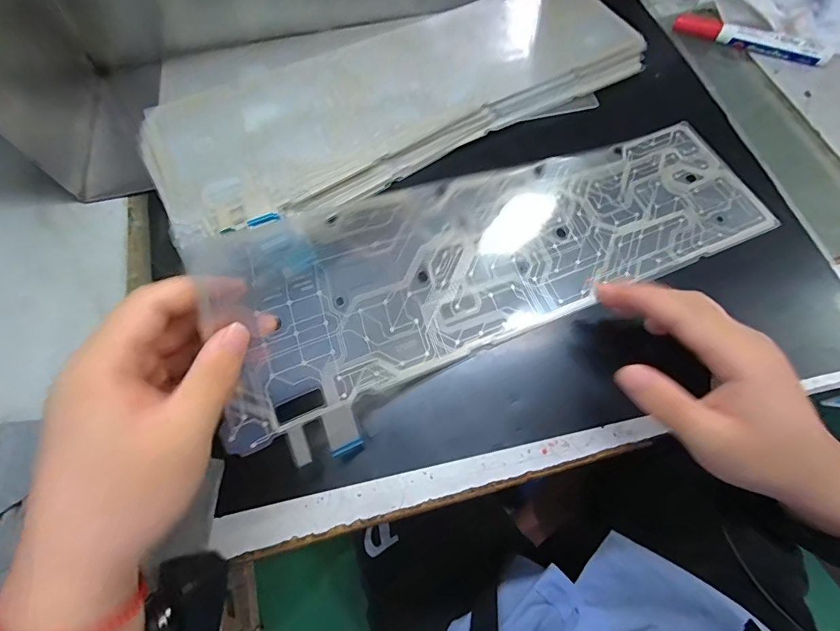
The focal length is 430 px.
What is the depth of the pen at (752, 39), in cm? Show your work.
Edges: (675, 19), (829, 58)
Real span across the line of sight ≈ 15.3 cm
Apparent span = √((829 − 675)² + (58 − 19)²) = 159 px
Distance from the camera = focal length × real span / apparent span = 430 × 15.3 / 159 = 41.4 cm
